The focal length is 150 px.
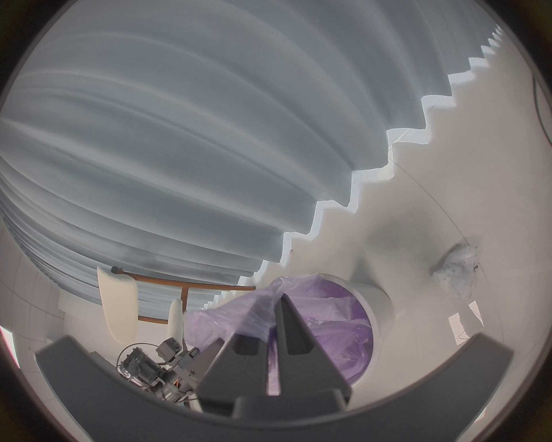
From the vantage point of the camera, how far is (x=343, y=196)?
0.453 metres

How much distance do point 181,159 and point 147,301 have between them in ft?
5.317

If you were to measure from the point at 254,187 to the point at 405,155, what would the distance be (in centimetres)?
48.8

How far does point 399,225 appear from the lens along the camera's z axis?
33.5cm

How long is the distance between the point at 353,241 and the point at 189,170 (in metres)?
0.521

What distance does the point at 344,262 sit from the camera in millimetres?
450

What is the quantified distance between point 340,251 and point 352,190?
21.6 centimetres

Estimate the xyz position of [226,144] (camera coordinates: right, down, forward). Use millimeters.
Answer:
(-126, -197, 348)

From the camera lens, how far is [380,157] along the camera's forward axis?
36.0 centimetres

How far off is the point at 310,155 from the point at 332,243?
12.27 inches

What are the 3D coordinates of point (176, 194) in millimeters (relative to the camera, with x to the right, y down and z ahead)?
(-332, -89, 440)

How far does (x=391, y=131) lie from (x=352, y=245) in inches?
16.35

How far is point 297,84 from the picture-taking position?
229mm

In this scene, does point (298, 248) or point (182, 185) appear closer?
point (182, 185)

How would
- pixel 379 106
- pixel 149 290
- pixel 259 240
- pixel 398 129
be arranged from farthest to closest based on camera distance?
pixel 149 290
pixel 259 240
pixel 398 129
pixel 379 106

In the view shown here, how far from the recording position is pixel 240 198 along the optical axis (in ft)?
1.386

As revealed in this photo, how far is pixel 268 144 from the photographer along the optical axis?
0.287 m

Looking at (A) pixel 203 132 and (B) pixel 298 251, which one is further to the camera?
(B) pixel 298 251

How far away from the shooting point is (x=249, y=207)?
0.444 metres

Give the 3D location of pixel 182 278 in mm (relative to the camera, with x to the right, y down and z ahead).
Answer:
(-532, 328, 737)

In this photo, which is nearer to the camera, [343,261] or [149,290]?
[343,261]

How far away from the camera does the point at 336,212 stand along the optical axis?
52.2 cm

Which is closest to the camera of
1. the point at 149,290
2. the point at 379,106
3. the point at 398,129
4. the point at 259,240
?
the point at 379,106
